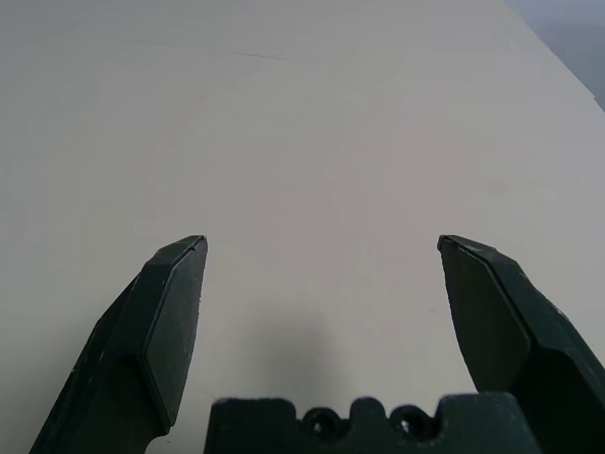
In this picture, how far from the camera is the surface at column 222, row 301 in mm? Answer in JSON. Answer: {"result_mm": 189}
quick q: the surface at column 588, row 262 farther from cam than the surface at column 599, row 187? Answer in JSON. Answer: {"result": false}
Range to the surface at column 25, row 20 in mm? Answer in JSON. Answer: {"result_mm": 486}
